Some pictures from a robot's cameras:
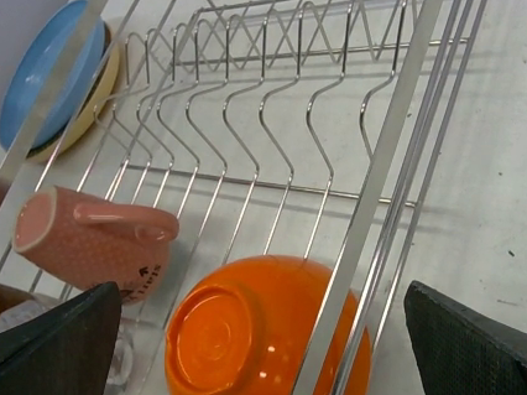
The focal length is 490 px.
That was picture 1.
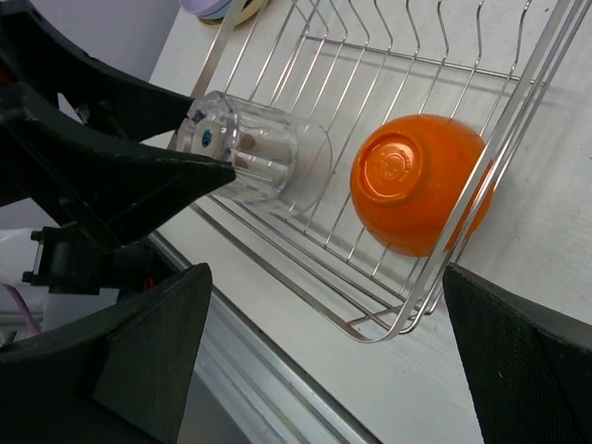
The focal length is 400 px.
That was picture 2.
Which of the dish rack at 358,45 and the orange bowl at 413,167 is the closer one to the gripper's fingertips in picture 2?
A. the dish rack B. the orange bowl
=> B.
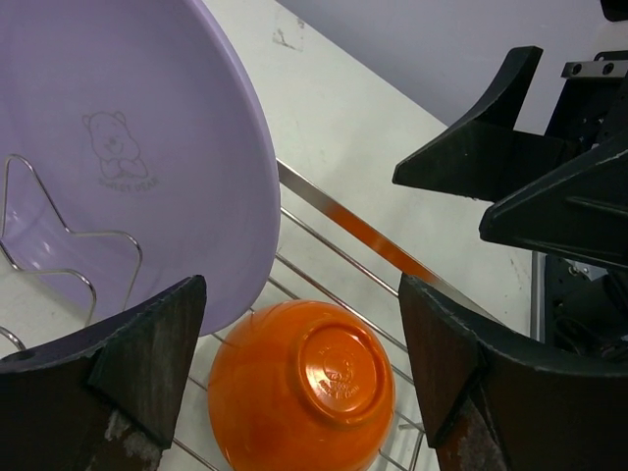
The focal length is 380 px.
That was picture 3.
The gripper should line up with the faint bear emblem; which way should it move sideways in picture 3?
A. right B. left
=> B.
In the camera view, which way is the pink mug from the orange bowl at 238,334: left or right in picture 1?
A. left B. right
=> A.
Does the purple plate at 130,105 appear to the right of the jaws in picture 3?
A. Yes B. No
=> B.
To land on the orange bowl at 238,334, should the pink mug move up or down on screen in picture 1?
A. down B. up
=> A.
